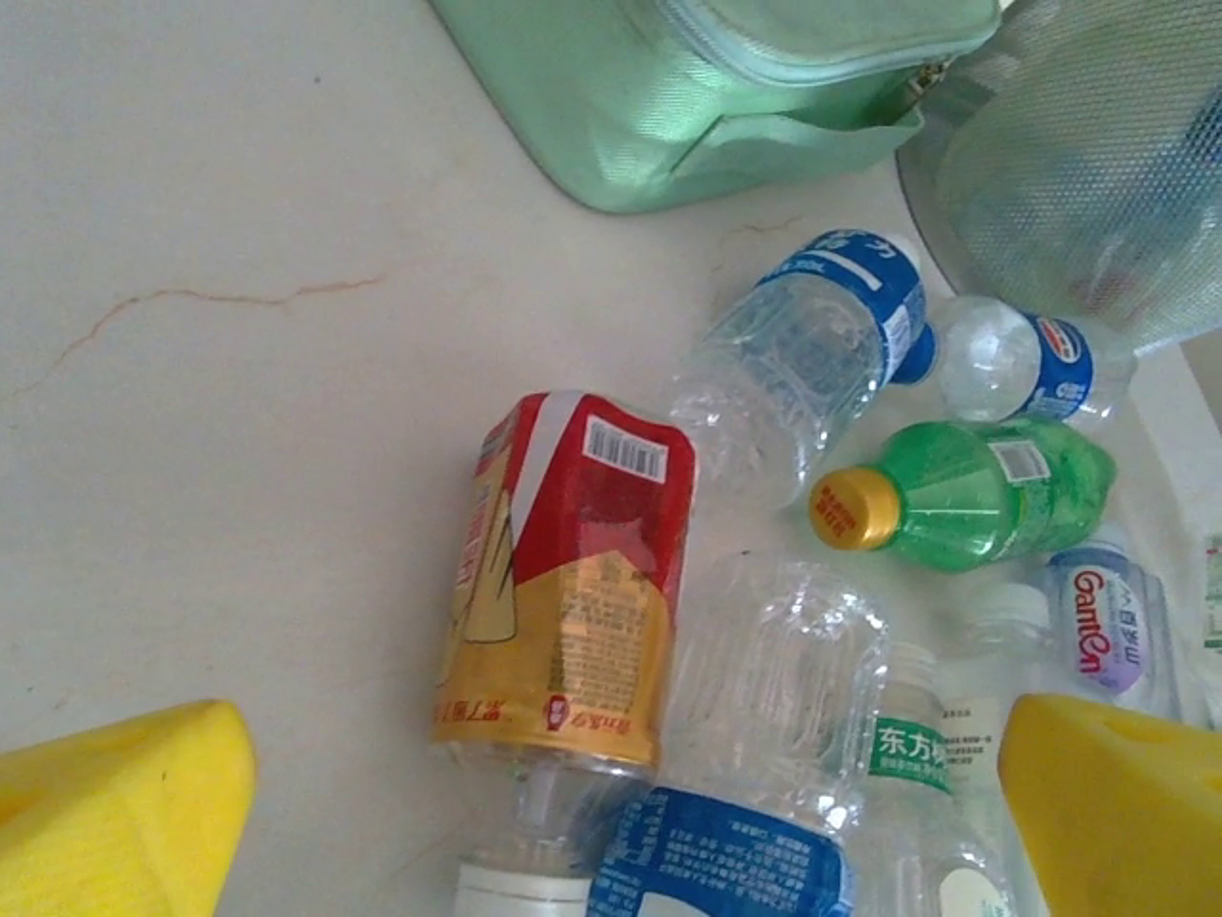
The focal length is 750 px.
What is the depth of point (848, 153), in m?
0.336
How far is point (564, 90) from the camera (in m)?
0.268
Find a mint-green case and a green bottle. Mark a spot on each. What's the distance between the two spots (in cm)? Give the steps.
Mint-green case: at (652, 104), depth ≈ 25.7 cm
Green bottle: at (957, 495), depth ≈ 27.6 cm
Gap in the image plane ≈ 17.7 cm
Depth gap = 27.6 − 25.7 = 1.9 cm
Straight-line distance = √(gap in the image plane² + depth gap²) = √(17.7² + 1.9²) = 17.8 cm
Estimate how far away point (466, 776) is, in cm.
20.3
